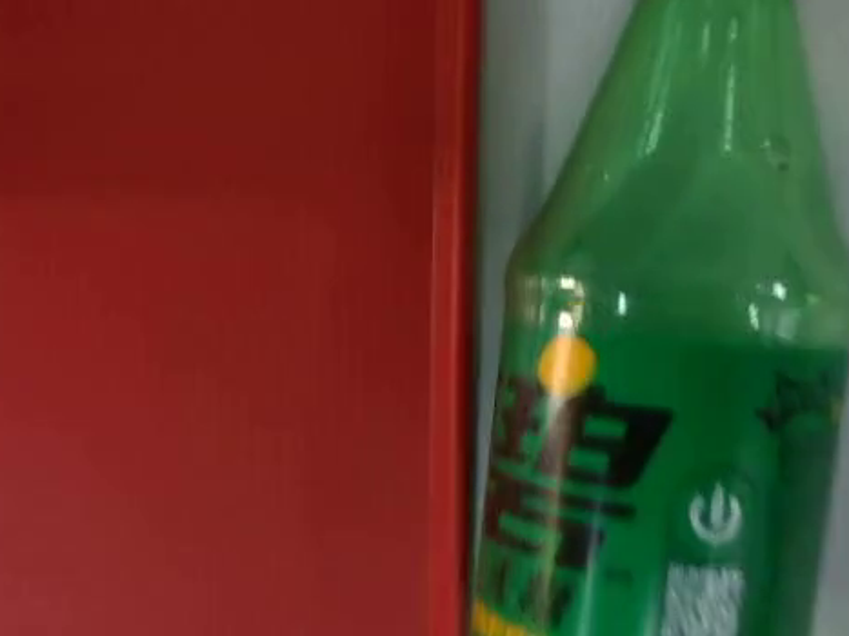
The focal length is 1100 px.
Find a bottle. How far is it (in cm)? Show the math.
Pixel: (684, 317)
Endpoints: (494, 420), (835, 459)
Apparent size = sqrt((835 - 494)**2 + (459 - 420)**2) = 343 px
Real size ~ 5.8 cm
Distance from the camera = focal length * real size / apparent size = 1100 * 5.8 / 343 = 18.6 cm
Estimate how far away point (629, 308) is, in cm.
18.1
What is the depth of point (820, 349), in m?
0.18
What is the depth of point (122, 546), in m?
0.26
